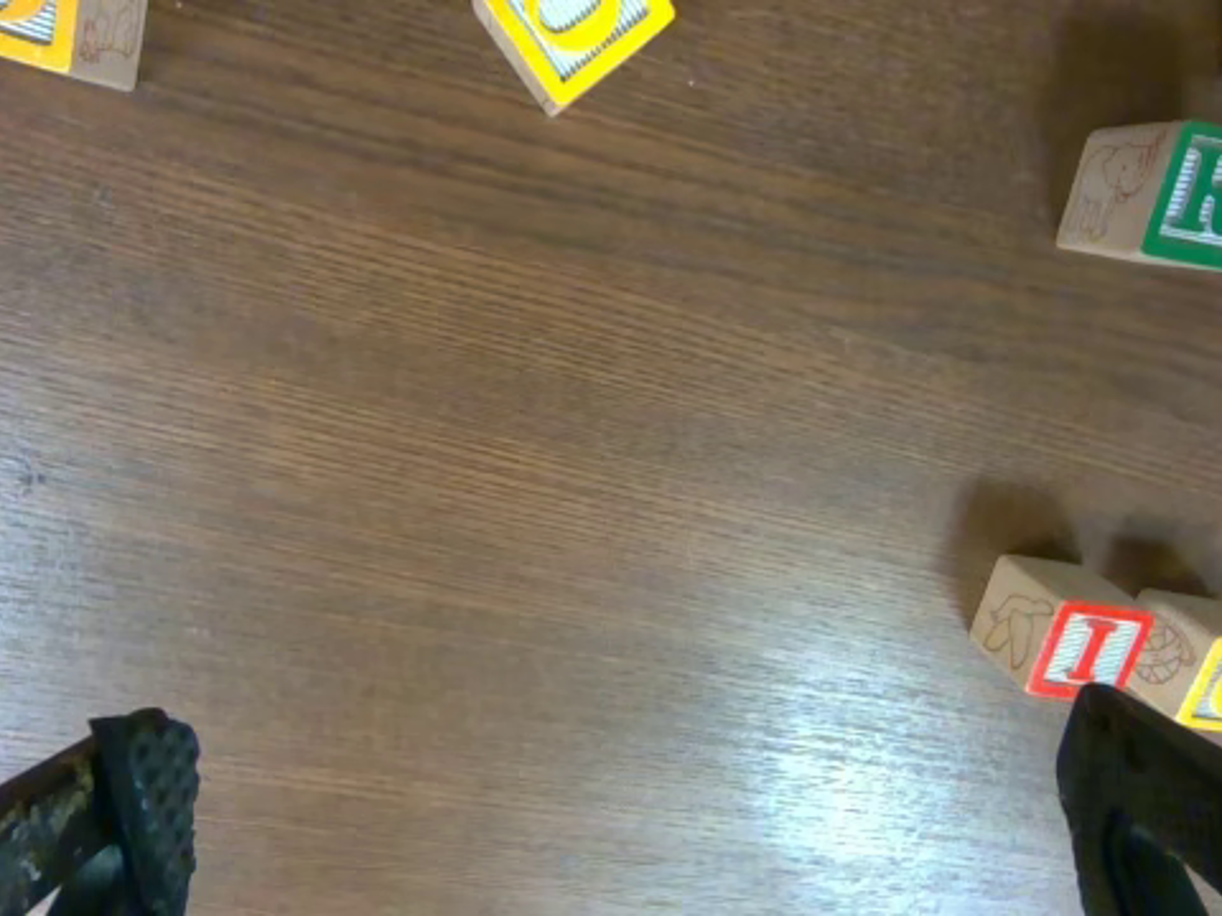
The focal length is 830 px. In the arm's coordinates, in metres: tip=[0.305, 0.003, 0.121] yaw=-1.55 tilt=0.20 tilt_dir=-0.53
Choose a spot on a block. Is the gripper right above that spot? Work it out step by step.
Block: at (1179, 179)
Going straight down, the gripper lands at: (548, 443)
Offset right in the picture: about 0.143 m
Offset up in the picture: about 0.070 m
Picture right, in the arm's axes = (cos(yaw), sin(yaw)) = (cos(-1.55), sin(-1.55)) = (0.021, -1.000)
Picture up, in the arm's axes = (-sin(yaw), cos(yaw)) = (1.000, 0.021)
Move = offset right * picture right + offset up * picture up = 0.143 * (0.021, -1.000) + 0.070 * (1.000, 0.021) = (0.073, -0.142) m
Target = tip + move = (0.305, 0.003) + (0.073, -0.142) = (0.378, -0.139) m
Distance to move = sqrt(0.073^2 + (-0.142)^2) = 0.160 m
Lined up (within 0.02 m)? 0.160 >= 0.02, so no
